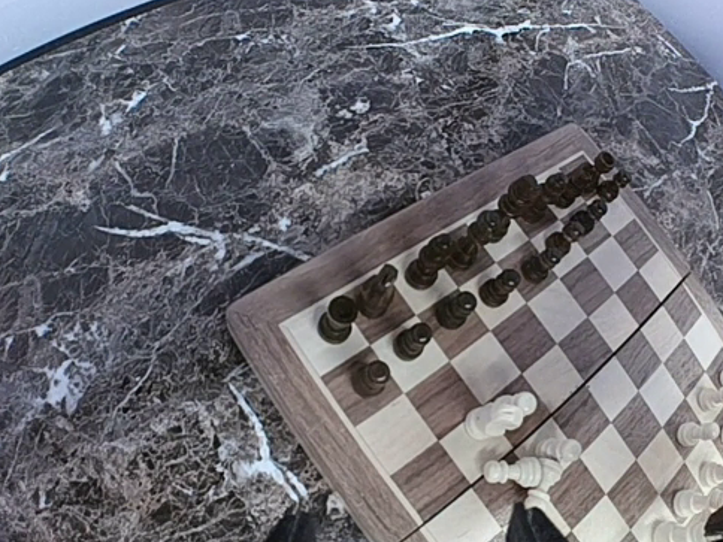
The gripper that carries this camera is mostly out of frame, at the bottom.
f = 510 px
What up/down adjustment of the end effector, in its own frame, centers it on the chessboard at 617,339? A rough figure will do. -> down: 3 inches
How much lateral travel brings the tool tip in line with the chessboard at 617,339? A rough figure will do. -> right: 5 inches
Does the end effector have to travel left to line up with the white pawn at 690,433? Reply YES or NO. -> NO
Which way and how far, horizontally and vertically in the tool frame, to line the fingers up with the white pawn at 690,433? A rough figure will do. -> right: 7 inches, down: 5 inches
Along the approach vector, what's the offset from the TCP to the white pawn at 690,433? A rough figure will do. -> 6 inches
